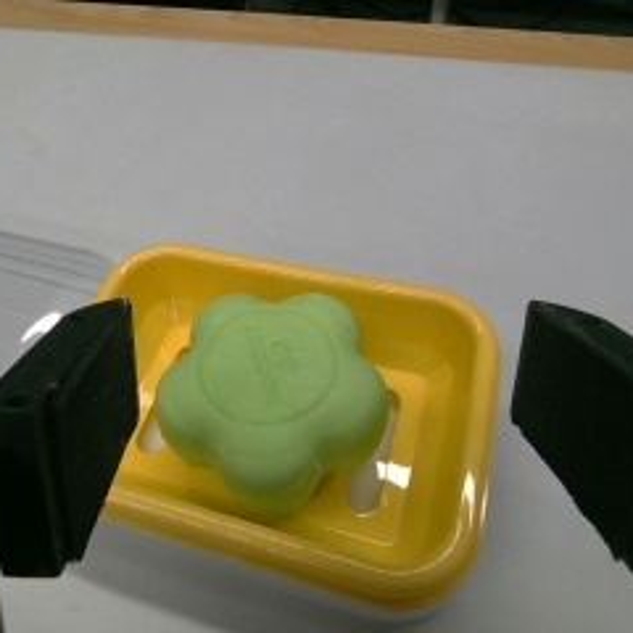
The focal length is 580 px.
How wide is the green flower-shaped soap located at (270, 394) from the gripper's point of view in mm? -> 62 millimeters
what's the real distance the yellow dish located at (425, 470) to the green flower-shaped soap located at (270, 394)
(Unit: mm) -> It comes to 55 millimeters.
